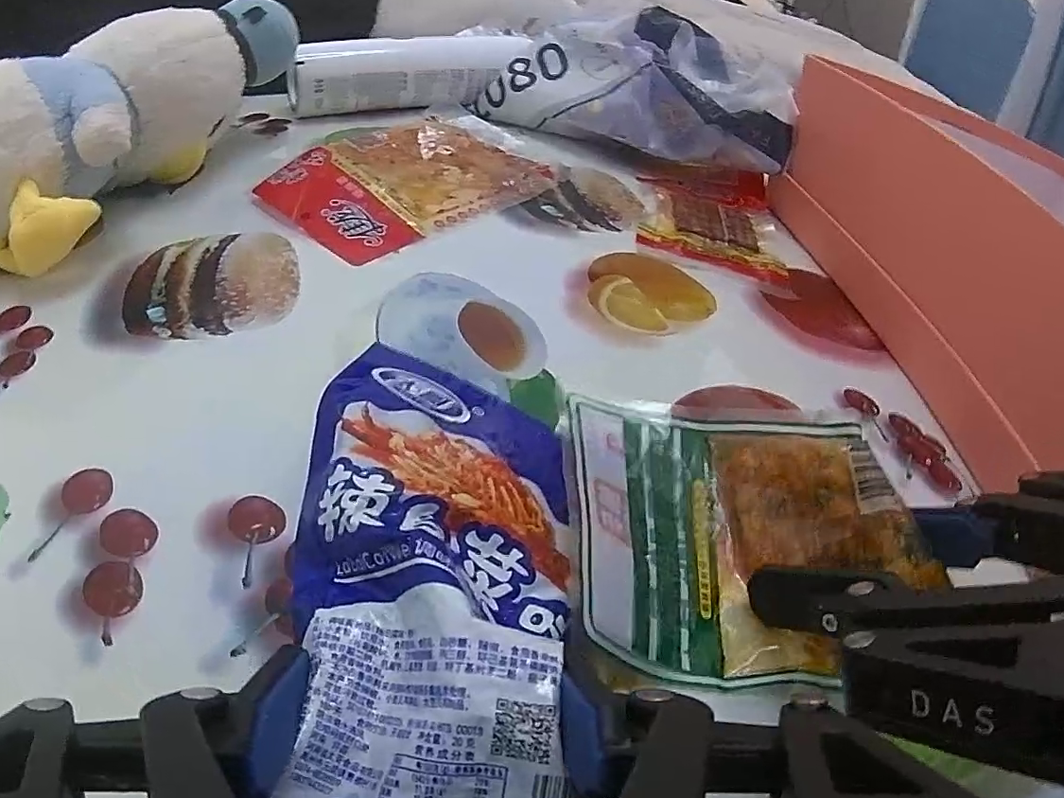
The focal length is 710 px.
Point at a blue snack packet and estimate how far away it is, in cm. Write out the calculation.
Location: (431, 571)
Opposite edges: (293, 600), (566, 600)
Apparent size = 566 − 293 = 273 px
True size ≈ 6.4 cm
Depth = focal length × true size ÷ apparent size = 710 × 6.4 ÷ 273 = 16.6 cm
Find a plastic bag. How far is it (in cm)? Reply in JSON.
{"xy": [647, 79], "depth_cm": 38.5}
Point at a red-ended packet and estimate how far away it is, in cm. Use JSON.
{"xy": [374, 190], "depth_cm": 34.9}
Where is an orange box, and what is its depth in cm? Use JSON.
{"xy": [999, 293], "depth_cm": 22.1}
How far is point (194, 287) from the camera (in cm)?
30.6
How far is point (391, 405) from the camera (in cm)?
19.0
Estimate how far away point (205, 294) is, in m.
0.30
